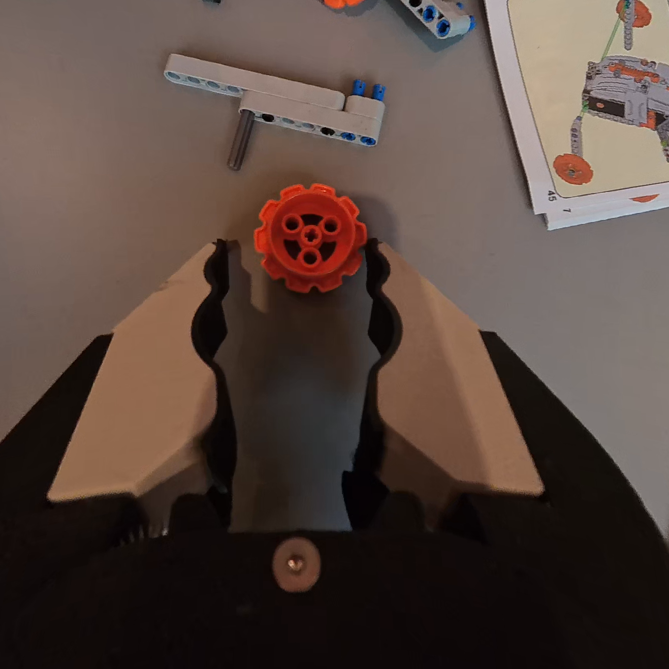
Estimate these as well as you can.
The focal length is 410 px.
[request] checking depth order, point (435, 515) or point (530, 109) nearer the camera?
Options: point (435, 515) | point (530, 109)
[reply] point (435, 515)
[request] Could you tell me how far apart point (530, 109) and point (435, 515) really are?
Options: 20 mm | 40 mm | 81 mm | 162 mm
[reply] 162 mm
[request] Is the separation between point (653, 105) and the camera under 110 mm?
Options: No | Yes
[reply] No
[request] need distance point (466, 14) to point (562, 381)
Options: 216 mm | 147 mm
[reply] 147 mm
[request] What is the depth value of point (230, 483)?
Options: 82 mm | 148 mm
[reply] 148 mm
[request] What's the distance to point (205, 112) from the camera position?
Options: 149 mm | 263 mm
[reply] 149 mm
